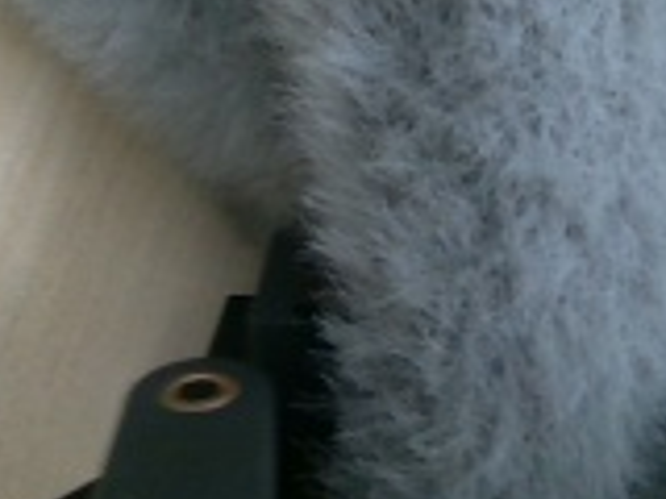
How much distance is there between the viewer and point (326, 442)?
78mm

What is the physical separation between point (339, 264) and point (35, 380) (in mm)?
44

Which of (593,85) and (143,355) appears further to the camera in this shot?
(143,355)

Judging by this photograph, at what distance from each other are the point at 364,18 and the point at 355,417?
1.33 inches

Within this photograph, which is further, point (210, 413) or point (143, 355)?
point (143, 355)

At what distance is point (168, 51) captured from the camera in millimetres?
97

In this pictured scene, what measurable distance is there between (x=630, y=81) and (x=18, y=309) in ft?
0.231

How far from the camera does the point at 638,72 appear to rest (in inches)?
2.98

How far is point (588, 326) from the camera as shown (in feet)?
0.244

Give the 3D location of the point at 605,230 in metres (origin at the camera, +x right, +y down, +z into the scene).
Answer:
(0.023, -0.002, 0.075)

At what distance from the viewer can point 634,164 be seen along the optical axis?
75mm

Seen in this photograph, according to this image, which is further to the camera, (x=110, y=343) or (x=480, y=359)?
(x=110, y=343)

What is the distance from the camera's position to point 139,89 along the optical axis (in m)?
0.096

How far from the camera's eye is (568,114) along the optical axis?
0.074m

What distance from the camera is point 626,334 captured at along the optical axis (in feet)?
0.247

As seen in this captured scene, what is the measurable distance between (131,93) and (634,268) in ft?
0.177

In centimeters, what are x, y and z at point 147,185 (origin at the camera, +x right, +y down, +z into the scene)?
(-2.2, -0.8, 11.2)

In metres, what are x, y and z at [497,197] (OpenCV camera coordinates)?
(0.014, -0.004, 0.074)

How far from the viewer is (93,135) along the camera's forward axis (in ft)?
0.371

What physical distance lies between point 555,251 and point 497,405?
0.044 feet

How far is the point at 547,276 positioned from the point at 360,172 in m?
0.018
